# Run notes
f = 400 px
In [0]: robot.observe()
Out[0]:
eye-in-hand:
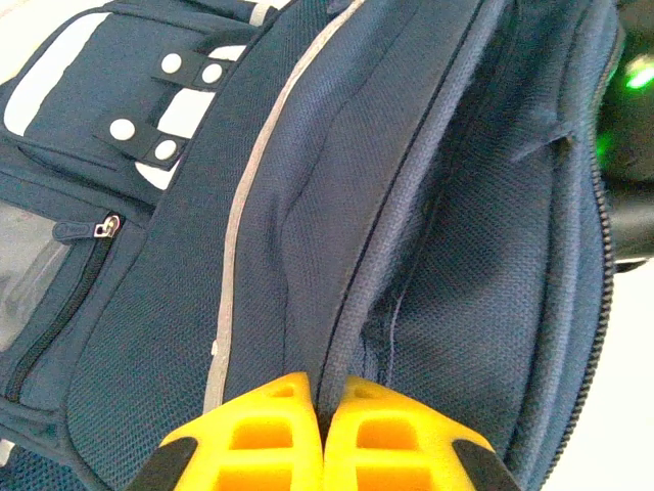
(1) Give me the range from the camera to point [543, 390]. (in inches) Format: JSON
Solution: {"value_in": 3.4}
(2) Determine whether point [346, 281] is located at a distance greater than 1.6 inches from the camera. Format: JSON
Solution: {"value": true}
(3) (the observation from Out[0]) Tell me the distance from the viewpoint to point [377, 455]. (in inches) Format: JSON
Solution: {"value_in": 2.4}
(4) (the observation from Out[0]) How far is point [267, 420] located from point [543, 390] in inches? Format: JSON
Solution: {"value_in": 2.3}
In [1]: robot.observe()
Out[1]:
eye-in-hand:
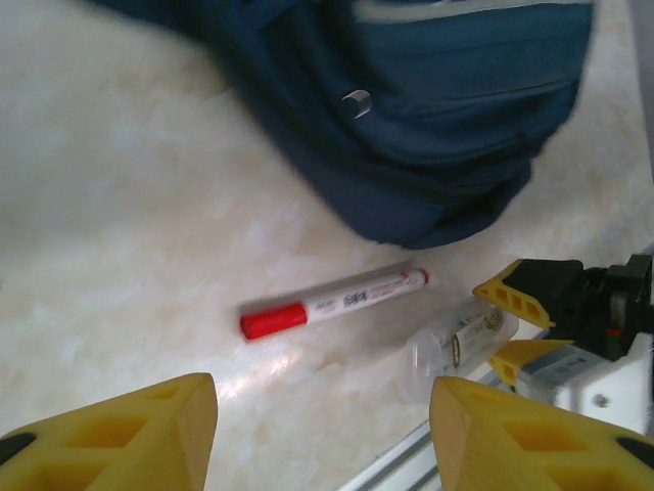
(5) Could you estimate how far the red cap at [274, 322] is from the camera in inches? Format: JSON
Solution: {"value_in": 9.1}
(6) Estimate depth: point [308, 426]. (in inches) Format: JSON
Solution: {"value_in": 10.2}
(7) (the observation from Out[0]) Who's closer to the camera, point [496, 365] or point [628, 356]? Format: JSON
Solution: {"value": "point [496, 365]"}
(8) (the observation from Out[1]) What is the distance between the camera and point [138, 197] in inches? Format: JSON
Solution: {"value_in": 8.2}
